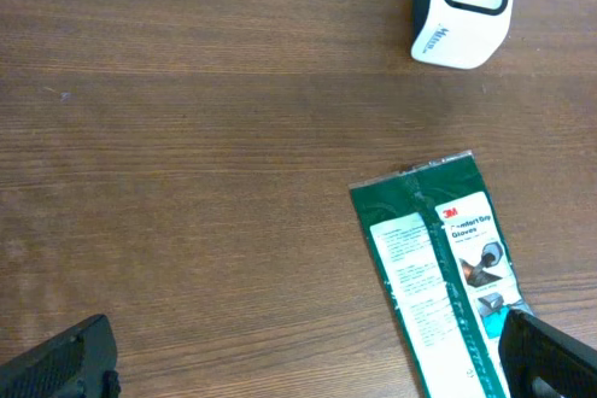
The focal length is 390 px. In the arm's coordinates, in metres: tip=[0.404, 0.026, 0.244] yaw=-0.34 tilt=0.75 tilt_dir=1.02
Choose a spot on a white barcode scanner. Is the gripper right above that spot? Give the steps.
White barcode scanner: at (462, 7)
Spot straight below the gripper: (251, 315)
Offset right in the picture ≈ 0.190 m
Offset up in the picture ≈ 0.292 m
Picture right, in the arm's axes = (cos(yaw), sin(yaw)) = (cos(-0.34), sin(-0.34)) = (0.943, -0.333)
Picture up, in the arm's axes = (-sin(yaw), cos(yaw)) = (0.333, 0.943)
Move = offset right × picture right + offset up × picture up = 0.190 × (0.943, -0.333) + 0.292 × (0.333, 0.943) = (0.276, 0.212) m
Goal = tip + move = (0.404, 0.026) + (0.276, 0.212) = (0.680, 0.238) m
Distance to move = √(0.276² + 0.212²) = 0.348 m
Lined up (within 0.02 m)? 0.348 ≥ 0.02, so no
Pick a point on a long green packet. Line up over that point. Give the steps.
Long green packet: at (425, 209)
Spot straight below the gripper: (251, 315)
Offset right in the picture ≈ 0.162 m
Offset up in the picture ≈ 0.100 m
Picture right, in the arm's axes = (cos(yaw), sin(yaw)) = (cos(-0.34), sin(-0.34)) = (0.943, -0.333)
Picture up, in the arm's axes = (-sin(yaw), cos(yaw)) = (0.333, 0.943)
Move = offset right × picture right + offset up × picture up = 0.162 × (0.943, -0.333) + 0.100 × (0.333, 0.943) = (0.186, 0.040) m
Goal = tip + move = (0.404, 0.026) + (0.186, 0.040) = (0.590, 0.066) m
Distance to move = √(0.186² + 0.040²) = 0.190 m
Already lined up (within 0.02 m)? 0.190 ≥ 0.02, so no
